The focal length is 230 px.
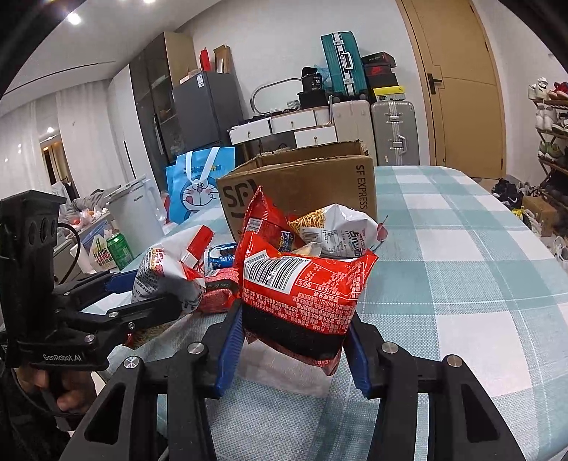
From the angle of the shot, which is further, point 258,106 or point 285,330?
point 258,106

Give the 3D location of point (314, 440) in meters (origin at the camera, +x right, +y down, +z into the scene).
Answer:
(0.017, 0.126, 0.091)

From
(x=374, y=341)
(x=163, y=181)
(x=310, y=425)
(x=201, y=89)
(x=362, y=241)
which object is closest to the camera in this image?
(x=374, y=341)

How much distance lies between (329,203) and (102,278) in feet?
0.90

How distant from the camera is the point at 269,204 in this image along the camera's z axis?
232 mm

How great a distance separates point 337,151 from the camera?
1.323 feet

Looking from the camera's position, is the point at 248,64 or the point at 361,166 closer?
the point at 361,166

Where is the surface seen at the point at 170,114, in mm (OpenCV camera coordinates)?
(-1537, -1602, 2526)

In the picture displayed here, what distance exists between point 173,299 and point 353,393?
0.14 meters

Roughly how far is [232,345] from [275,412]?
83 mm

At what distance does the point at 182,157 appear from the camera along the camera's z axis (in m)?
0.81

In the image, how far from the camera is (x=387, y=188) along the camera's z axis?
0.47 m

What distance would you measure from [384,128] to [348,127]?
12.56 inches

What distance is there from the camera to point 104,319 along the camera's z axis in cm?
10.0

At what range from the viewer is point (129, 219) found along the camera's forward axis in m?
0.65

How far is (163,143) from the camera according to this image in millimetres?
2777

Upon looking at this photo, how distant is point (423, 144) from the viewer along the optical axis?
2.04 meters

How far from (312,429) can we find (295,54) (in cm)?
294.1

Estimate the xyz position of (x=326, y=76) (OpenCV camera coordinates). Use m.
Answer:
(0.390, -1.521, 1.817)

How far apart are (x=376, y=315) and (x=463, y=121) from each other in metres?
2.83

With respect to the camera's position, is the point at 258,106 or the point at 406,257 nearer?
the point at 406,257

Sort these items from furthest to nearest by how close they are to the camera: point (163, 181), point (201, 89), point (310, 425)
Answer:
1. point (163, 181)
2. point (201, 89)
3. point (310, 425)

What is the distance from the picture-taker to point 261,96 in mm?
2442
